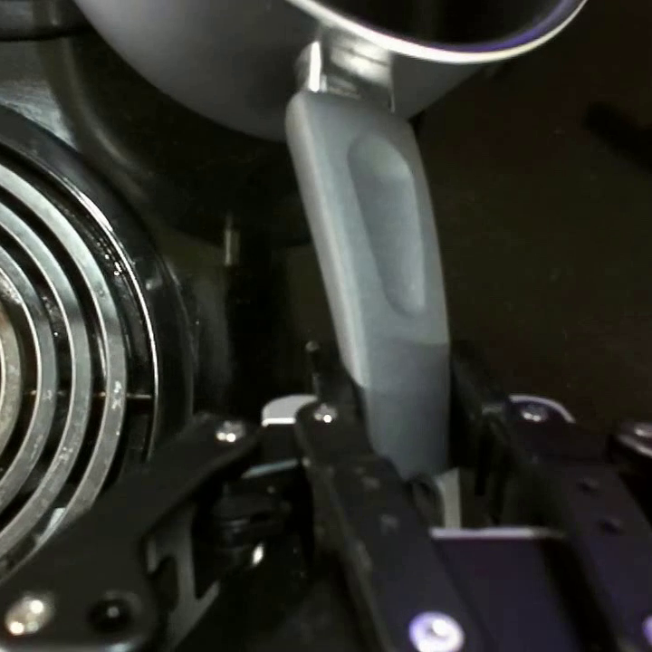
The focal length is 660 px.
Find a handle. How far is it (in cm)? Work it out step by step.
Pixel: (349, 141)
Edges: (340, 96), (434, 472)
Span in pixels = √((434 − 340)² + (472 − 96)²) = 388 px
True span ≈ 9.6 cm
Distance = focal length × true span / span in pixels = 660 × 9.6 / 388 = 16.3 cm
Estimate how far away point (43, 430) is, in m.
0.229
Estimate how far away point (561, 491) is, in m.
0.103
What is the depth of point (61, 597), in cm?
8.3
